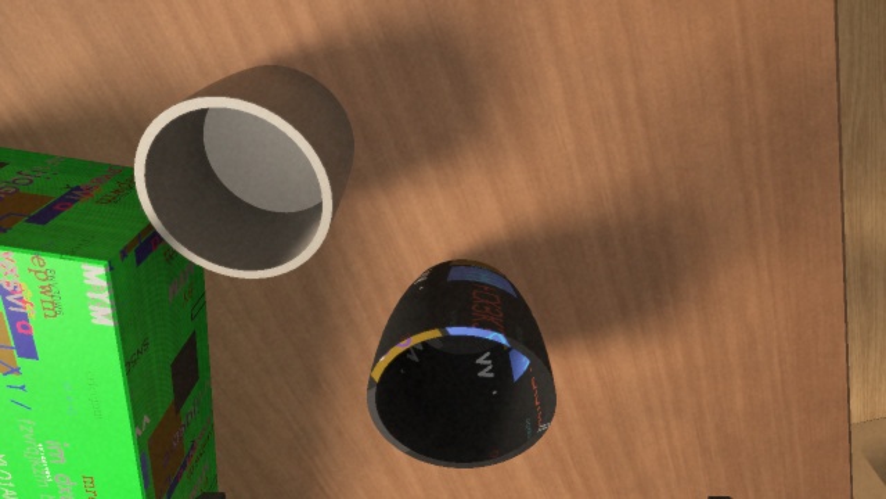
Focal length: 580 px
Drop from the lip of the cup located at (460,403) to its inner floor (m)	0.05
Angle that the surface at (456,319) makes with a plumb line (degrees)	0
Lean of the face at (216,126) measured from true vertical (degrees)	90
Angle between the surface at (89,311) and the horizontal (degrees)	0
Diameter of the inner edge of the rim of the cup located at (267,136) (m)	0.05
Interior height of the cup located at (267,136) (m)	0.04
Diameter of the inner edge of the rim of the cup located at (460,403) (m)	0.05
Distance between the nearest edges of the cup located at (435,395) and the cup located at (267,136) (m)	0.03
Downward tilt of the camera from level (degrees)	60
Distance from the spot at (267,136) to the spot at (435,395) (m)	0.11
